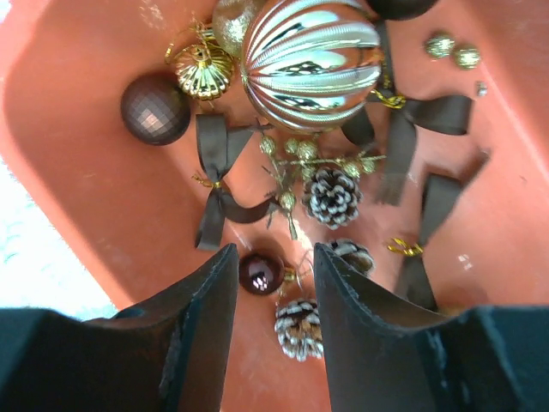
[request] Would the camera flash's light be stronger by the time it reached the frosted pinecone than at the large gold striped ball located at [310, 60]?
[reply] no
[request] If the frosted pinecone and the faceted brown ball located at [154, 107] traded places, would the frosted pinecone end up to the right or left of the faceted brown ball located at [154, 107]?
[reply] left
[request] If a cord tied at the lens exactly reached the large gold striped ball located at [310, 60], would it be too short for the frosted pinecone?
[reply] yes
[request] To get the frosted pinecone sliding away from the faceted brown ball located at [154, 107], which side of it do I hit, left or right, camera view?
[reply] left
